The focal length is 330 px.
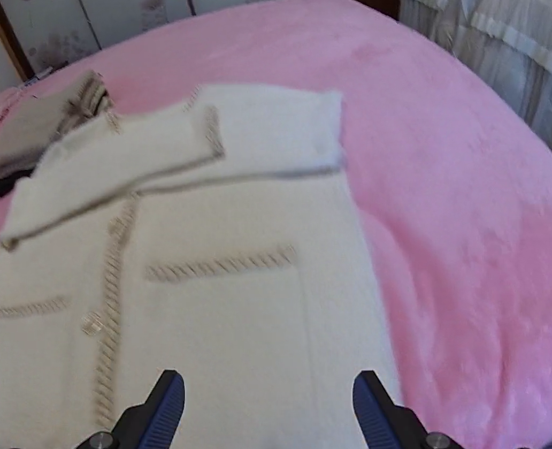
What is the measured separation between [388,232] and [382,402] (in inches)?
9.68

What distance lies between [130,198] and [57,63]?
2284 millimetres

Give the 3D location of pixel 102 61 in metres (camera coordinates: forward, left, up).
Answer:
(1.118, 0.698, 0.718)

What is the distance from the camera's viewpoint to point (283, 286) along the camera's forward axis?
0.274 m

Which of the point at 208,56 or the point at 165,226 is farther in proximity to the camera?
the point at 208,56

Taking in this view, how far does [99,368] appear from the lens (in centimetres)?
23.9

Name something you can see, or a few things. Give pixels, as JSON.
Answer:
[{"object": "covered bed", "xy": [545, 39]}]

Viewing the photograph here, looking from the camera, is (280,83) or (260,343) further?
(280,83)

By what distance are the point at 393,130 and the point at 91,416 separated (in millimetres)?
475

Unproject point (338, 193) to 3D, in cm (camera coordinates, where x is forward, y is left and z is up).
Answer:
(34.9, -6.6, 3.4)

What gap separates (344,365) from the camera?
0.226 meters

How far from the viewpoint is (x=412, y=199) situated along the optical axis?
1.097 feet

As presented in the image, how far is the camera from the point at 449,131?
1.344 feet

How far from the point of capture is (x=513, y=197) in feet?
1.037

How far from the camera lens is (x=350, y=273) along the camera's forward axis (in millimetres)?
276

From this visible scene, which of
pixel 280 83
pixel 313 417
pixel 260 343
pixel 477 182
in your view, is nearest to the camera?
pixel 313 417

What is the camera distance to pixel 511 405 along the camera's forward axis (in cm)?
18.5

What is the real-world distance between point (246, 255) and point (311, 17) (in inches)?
38.35
